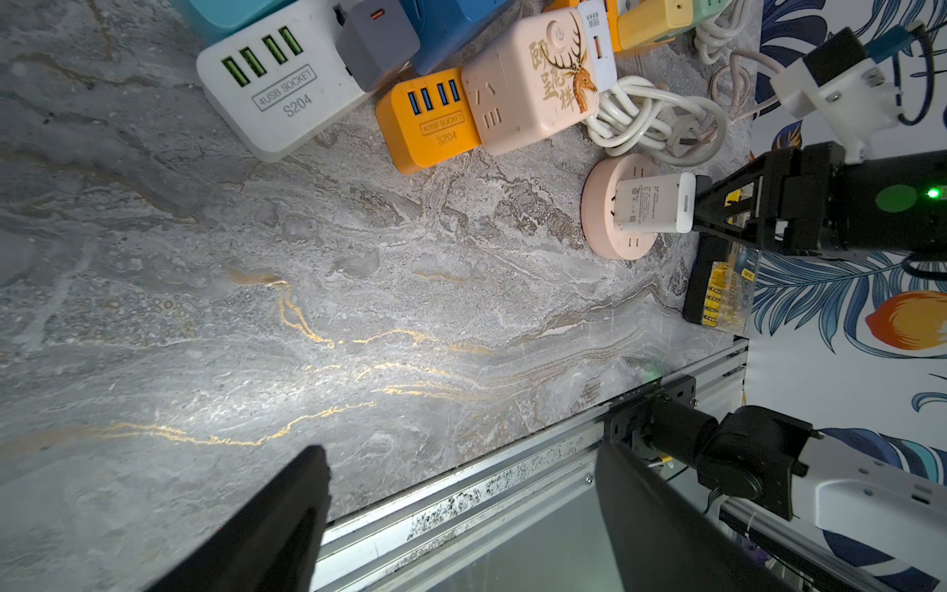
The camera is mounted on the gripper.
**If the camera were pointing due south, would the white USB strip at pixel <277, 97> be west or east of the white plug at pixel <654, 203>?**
east

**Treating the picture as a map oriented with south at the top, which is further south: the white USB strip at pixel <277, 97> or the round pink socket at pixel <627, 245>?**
the white USB strip

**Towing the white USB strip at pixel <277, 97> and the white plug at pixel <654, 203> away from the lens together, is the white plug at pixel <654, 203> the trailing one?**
no

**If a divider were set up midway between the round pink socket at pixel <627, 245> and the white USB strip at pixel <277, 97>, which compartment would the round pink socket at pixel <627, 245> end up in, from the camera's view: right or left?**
right

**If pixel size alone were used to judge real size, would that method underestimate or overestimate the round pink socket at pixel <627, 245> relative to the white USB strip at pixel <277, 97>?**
underestimate

